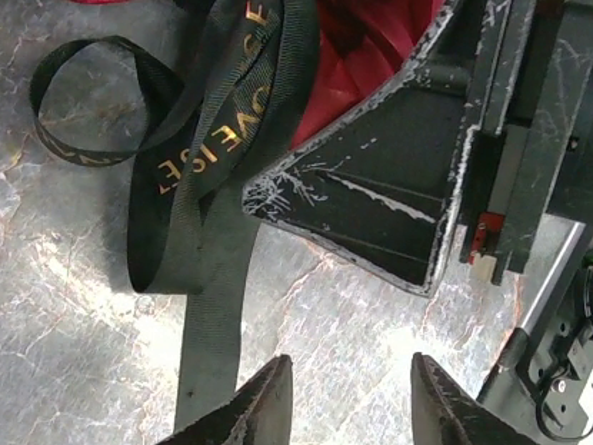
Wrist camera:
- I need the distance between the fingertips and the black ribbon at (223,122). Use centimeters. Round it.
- About 9cm straight-line.
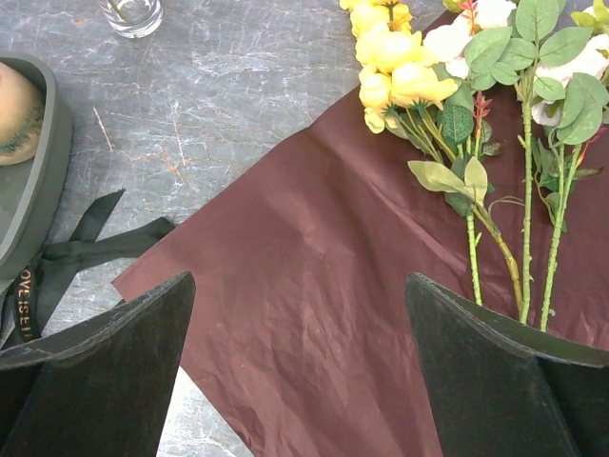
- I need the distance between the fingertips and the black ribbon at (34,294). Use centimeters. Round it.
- About 35cm straight-line.
